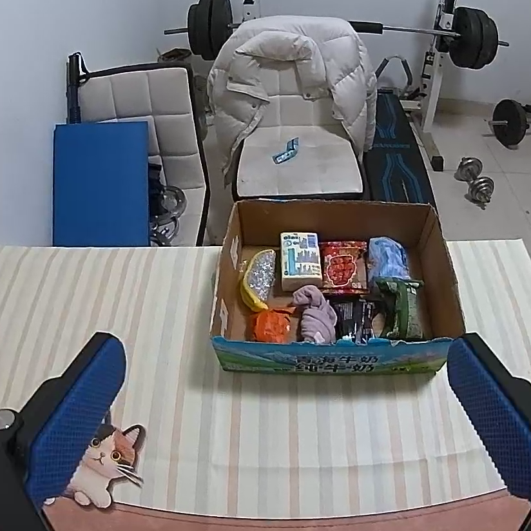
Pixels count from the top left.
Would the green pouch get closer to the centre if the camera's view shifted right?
yes
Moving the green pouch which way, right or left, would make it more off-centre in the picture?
right
